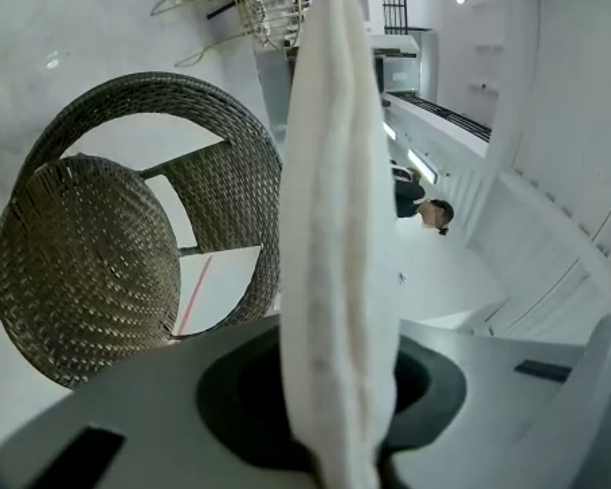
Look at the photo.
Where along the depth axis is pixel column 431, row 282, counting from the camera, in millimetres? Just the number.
1962
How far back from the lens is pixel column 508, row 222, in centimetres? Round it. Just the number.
170
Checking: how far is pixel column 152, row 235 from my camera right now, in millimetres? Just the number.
336
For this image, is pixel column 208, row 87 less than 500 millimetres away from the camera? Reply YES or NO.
YES.
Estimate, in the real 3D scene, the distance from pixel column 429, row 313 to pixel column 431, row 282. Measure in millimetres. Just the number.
345
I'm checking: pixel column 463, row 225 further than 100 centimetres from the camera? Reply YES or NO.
YES.
